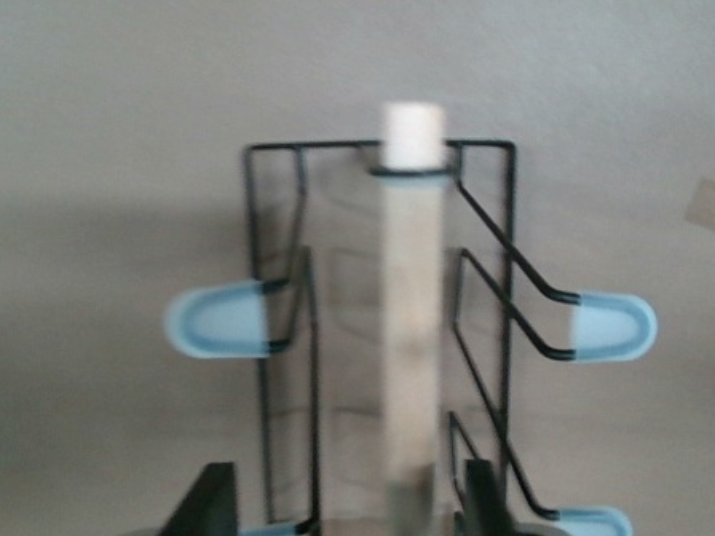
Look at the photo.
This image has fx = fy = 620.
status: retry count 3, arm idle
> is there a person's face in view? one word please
no
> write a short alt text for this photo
black wire rack with blue tips and a pale rod
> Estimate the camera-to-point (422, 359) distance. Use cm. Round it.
17 cm, roughly.
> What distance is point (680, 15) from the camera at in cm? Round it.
About 29 cm.
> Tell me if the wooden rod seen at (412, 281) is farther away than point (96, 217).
no
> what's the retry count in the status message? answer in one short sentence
the retry count is 3.
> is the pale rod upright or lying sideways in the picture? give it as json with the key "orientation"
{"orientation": "upright"}
